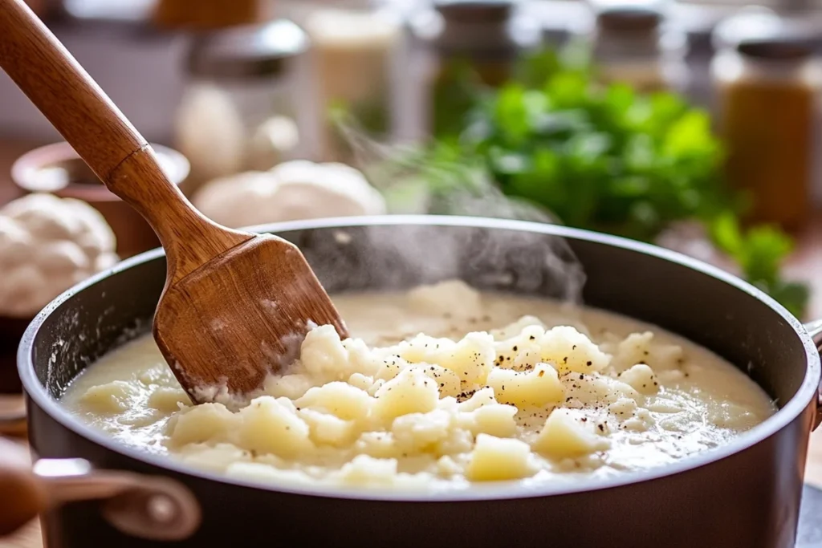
Query: Not the length, the width: how wide is the glass jar located at (243, 100)?
[A] 0.22 m
[B] 0.10 m
[C] 0.15 m
Result: B
Query: Could you tell me how long the glass jar located at (243, 100) is in the real world?
[A] 0.14 m
[B] 0.27 m
Result: A
Query: In the real world, how long is the jar lid located at (246, 50)?
[A] 0.09 m
[B] 0.06 m
[C] 0.15 m
Result: A
Query: Depth to the dark brown pot located at (91, 190), please.
[A] 1.09 m
[B] 1.72 m
Result: A
